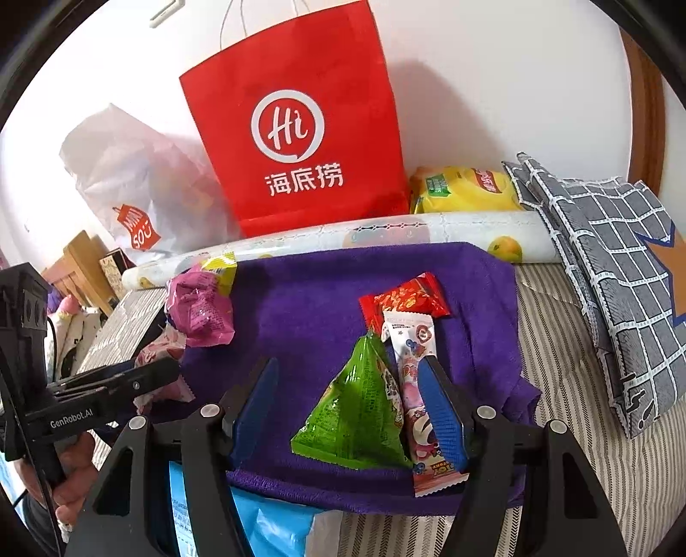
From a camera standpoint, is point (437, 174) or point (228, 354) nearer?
point (228, 354)

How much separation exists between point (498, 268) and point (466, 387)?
0.358 feet

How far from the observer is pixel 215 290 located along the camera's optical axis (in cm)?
23.1

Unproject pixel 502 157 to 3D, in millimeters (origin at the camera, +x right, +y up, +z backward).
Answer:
(231, 202, -309)

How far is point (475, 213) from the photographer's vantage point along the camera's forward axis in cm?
23.9

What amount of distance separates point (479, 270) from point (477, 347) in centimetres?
6.9

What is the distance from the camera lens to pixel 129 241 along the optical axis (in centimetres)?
32.7

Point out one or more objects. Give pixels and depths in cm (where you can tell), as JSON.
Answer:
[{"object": "blue packet", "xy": [266, 527]}, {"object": "white cartoon-print candy stick", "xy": [416, 369]}, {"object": "red paper bag", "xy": [296, 124], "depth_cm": 22.5}, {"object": "rolled printed sheet", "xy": [386, 236], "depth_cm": 24.2}, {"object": "towel", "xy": [300, 300], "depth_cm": 25.2}, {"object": "yellow chips bag", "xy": [463, 189], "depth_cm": 27.5}]

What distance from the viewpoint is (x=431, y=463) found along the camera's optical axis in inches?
4.63

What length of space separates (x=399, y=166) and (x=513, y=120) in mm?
225

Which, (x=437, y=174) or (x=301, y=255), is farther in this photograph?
(x=437, y=174)

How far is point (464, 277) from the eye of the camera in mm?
205

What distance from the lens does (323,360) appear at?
200mm

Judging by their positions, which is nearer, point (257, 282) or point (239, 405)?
point (239, 405)

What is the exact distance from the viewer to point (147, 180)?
0.251 m

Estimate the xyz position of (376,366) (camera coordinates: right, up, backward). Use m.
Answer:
(0.014, -0.037, -0.127)

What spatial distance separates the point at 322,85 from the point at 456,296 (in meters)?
0.227

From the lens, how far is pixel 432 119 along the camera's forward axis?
0.298 metres
